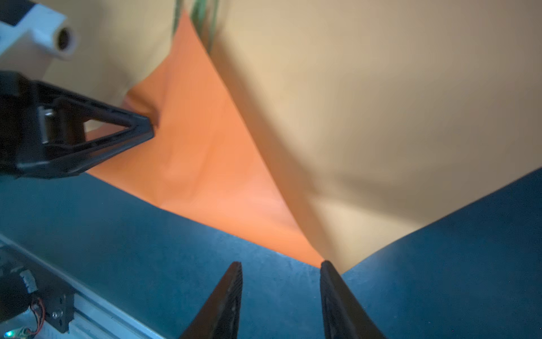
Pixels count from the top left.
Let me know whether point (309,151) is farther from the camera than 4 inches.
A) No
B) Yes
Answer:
B
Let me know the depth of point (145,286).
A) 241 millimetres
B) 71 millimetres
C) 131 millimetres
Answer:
A
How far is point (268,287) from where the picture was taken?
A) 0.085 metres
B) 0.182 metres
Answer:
B
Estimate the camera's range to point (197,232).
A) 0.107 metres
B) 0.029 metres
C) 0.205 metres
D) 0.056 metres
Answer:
C
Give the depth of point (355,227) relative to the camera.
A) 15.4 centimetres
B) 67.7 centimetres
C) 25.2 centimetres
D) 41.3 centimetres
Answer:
A
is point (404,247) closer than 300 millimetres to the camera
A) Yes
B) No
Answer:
A
